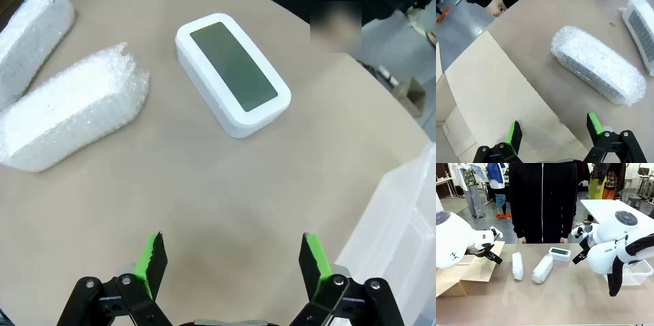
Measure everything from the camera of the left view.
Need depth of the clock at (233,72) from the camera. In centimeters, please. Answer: 23 centimeters
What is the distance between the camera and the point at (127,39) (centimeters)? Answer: 28 centimeters
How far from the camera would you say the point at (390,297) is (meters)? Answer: 0.07 meters
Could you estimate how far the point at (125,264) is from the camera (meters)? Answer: 0.23 meters
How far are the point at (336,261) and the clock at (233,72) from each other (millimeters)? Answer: 240 millimeters
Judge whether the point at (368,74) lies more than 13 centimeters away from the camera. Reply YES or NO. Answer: YES
